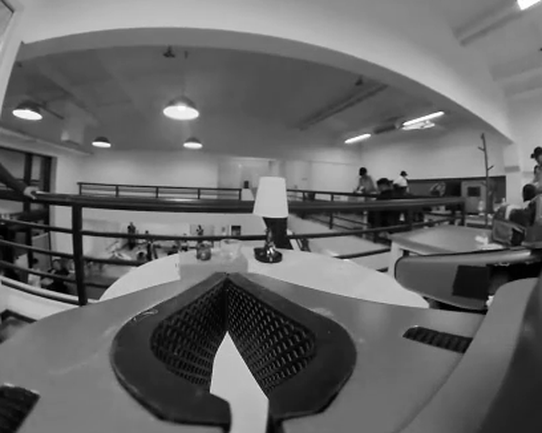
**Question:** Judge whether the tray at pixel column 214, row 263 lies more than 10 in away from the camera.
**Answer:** yes

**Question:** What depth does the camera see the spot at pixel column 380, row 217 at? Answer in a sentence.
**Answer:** The camera is separated from the spot at pixel column 380, row 217 by 144.5 in.

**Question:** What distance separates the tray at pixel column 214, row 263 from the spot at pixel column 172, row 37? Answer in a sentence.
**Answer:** Measured in 3D, the distance from the tray at pixel column 214, row 263 to the spot at pixel column 172, row 37 is 56.9 in.

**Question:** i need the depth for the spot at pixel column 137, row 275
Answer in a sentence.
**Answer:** Relative to the camera, the spot at pixel column 137, row 275 sits at a depth of 23.7 in.

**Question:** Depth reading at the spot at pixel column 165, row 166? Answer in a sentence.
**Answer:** The distance from the camera to the spot at pixel column 165, row 166 comes out to 208.5 in.

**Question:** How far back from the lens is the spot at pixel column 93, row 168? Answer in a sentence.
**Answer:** By my estimate, the spot at pixel column 93, row 168 is 176.5 in from the camera.

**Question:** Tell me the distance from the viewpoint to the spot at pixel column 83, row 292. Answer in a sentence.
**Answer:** Looking through the camera, the spot at pixel column 83, row 292 is about 37.7 in away.

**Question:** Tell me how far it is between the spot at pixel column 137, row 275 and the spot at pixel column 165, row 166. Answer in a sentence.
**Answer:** distance from the spot at pixel column 137, row 275 to the spot at pixel column 165, row 166 is roughly 222.2 in

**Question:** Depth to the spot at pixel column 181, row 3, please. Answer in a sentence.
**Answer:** The image puts the spot at pixel column 181, row 3 at a depth of 31.8 in.

